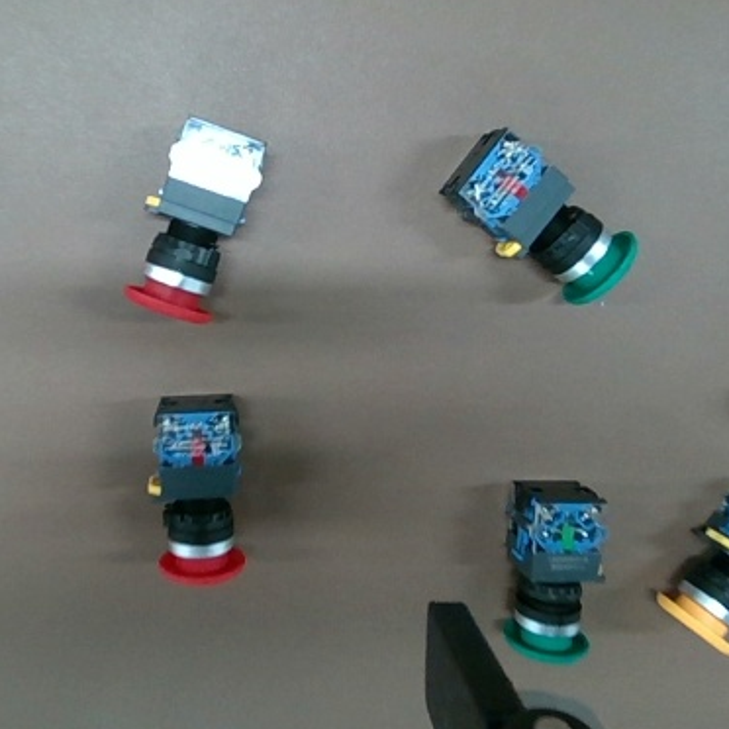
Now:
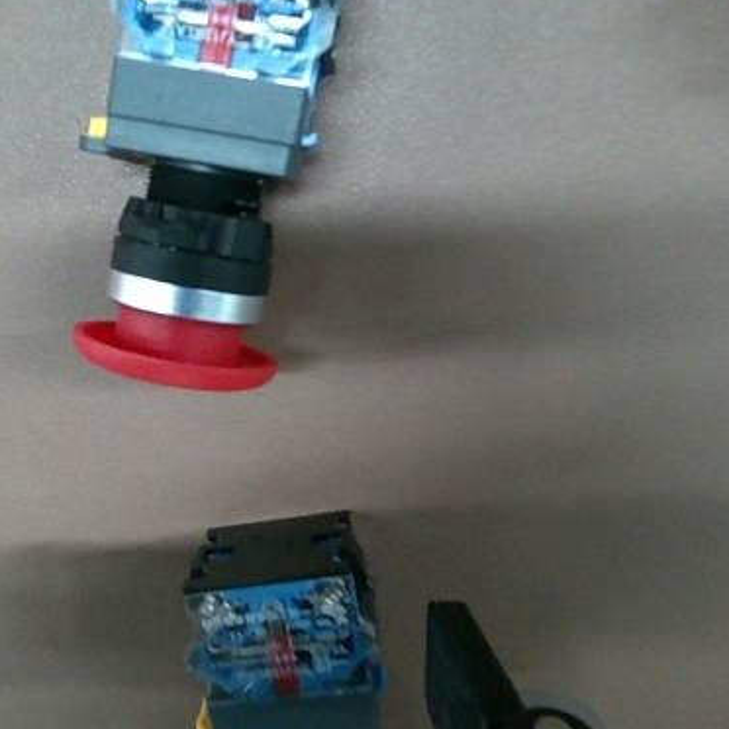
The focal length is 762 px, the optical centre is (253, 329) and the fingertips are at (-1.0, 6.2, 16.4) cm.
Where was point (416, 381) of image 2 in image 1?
[270, 334]
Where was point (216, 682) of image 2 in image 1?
[165, 458]
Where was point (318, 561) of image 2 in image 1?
[218, 406]
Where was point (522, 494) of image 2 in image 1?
[310, 395]
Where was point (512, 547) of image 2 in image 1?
[303, 420]
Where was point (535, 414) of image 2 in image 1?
[319, 357]
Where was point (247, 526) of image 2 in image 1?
[182, 396]
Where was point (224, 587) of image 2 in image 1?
[175, 412]
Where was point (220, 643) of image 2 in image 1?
[170, 439]
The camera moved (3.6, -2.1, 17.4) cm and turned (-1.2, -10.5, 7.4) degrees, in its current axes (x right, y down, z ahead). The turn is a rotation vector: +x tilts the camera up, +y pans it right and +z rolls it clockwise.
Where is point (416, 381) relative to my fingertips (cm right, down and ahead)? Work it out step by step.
Match in image 1: (270, 334)
Lens distortion: small
Without the rotation = (270, 334) rotated by (1.2, 10.5, -7.4) degrees = (411, 307)
Disparity in y = 307 - 381 = -74 px
Pixels from centre = 307 - 329 = -22 px
Depth = (focal length * move down - pixels from centre * move ahead) / disparity = (762 * (-2.1) - (-22) * 17.4) / (-74) = (-1600.2 - (-382.8)) / (-74) = -1217.4 / (-74) = 16.5 cm
Right of the camera = (x - centre x) * depth / focal length = (416 - 253) * 16.5 / 762 = 3.5 cm
Down from the camera = (y - centre y) * depth / focal length = (381 - 329) * 16.5 / 762 = 1.1 cm
From the fingertips = (right, down, depth) - fingertips = (3.5, 1.1, 16.5) - (-1.0, 6.2, 16.4) = (4.5, -5.1, 0.1) cm
If I closed now, would that point be between the fingertips? no
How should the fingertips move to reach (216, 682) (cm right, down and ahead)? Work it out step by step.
Match in image 1: (165, 458)
Lens distortion: small
Without the rotation = (165, 458) rotated by (1.2, 10.5, -7.4) degrees = (321, 443)
Disparity in y = 443 - 682 = -239 px
Pixels from centre = 443 - 329 = 114 px
Depth = (focal length * move down - pixels from centre * move ahead) / disparity = (762 * (-2.1) - 114 * 17.4) / (-239) = (-1600.2 - 1983.6) / (-239) = -3583.8 / (-239) = 15.0 cm
Right of the camera = (x - centre x) * depth / focal length = (216 - 253) * 15.0 / 762 = -0.7 cm
Down from the camera = (y - centre y) * depth / focal length = (682 - 329) * 15.0 / 762 = 6.9 cm
From the fingertips = (right, down, depth) - fingertips = (-0.7, 6.9, 15.0) - (-1.0, 6.2, 16.4) = (0.3, 0.7, -1.4) cm
If I closed now, would that point be between the fingertips? yes
